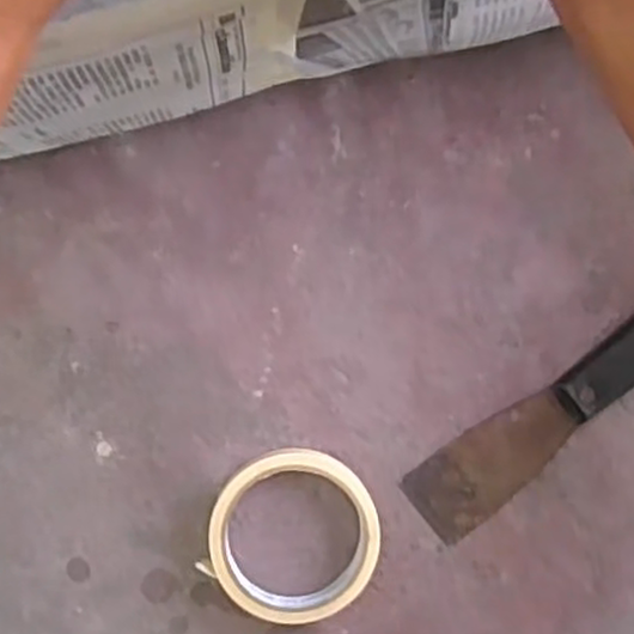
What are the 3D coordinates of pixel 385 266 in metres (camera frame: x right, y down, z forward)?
(0.038, -0.028, 0.483)

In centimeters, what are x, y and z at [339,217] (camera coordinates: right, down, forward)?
(1.2, -5.5, 48.0)

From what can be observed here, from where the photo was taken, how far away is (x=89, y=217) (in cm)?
47.4

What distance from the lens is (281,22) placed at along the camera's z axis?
329 millimetres

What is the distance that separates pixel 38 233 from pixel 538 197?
0.911ft

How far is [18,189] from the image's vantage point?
470 mm

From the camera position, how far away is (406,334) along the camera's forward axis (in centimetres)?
48.5

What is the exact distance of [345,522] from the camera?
1.582 feet

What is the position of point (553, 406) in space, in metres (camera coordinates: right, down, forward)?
(0.133, 0.050, 0.481)

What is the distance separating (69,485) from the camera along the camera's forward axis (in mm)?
471

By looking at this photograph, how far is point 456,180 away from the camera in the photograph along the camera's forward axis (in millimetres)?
483

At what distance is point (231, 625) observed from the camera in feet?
1.567

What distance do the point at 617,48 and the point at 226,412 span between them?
0.996 feet

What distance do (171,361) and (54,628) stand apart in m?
0.166

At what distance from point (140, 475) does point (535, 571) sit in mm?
234

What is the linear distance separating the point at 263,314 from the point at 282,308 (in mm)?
11

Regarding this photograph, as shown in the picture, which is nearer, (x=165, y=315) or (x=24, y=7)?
(x=24, y=7)

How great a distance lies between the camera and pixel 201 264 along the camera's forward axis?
0.478 metres

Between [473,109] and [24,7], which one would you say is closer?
[24,7]

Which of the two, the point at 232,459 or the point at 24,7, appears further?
the point at 232,459

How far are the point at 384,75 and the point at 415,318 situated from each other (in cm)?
13.5
